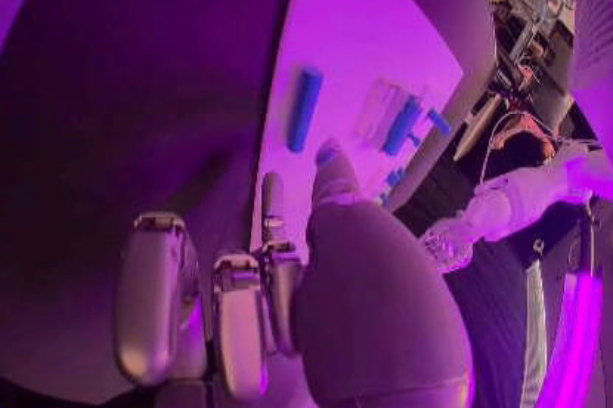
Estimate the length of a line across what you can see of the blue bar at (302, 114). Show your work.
Real size ≈ 4.9 cm
Opposite edges: (294, 152), (312, 69)
Size in the image = √((312 − 294)² + (152 − 69)²) = 85 px
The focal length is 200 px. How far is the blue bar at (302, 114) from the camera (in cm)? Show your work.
Depth = focal length × real size / size in the image = 200 × 4.9 / 85 = 11.5 cm
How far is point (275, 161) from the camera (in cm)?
15.6
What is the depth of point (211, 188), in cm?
13.4
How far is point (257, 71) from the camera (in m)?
0.099
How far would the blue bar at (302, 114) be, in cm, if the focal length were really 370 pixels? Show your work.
Depth = focal length × real size / size in the image = 370 × 4.9 / 85 = 21.3 cm
